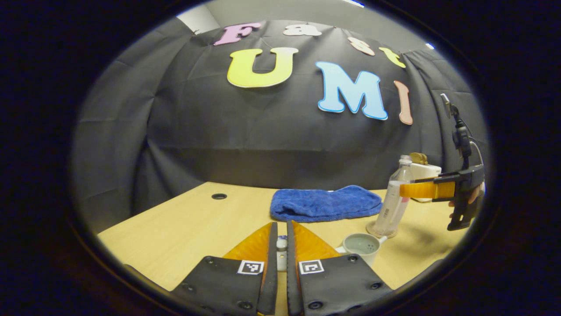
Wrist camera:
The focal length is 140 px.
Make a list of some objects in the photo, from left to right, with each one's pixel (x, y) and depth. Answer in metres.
1. yellow letter U: [240, 73]; 0.523 m
2. blue towel: [351, 201]; 0.394 m
3. blue letter M: [366, 85]; 0.525 m

